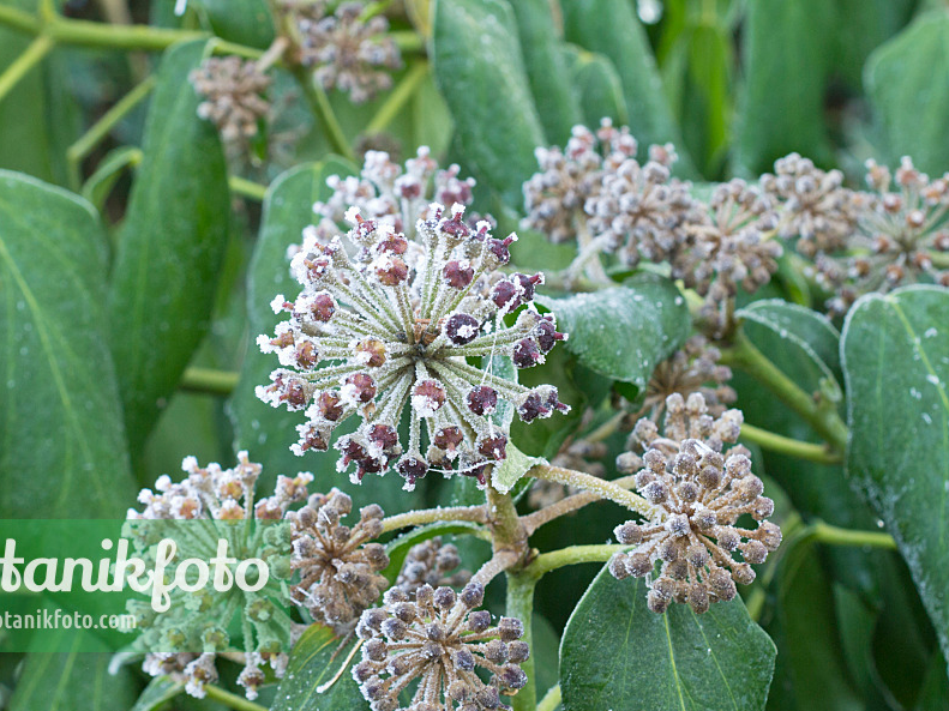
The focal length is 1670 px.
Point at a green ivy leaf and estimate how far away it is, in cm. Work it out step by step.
Location: (168, 247)
Edges: (134, 450), (198, 41)
Apparent size = sqrt((198 - 134)**2 + (450 - 41)**2) = 414 px
True size ~ 7.1 cm
Distance from the camera = focal length * true size / apparent size = 1670 * 7.1 / 414 = 28.6 cm
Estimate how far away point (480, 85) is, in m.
0.262
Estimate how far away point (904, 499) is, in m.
0.232
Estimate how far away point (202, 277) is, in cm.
28.6
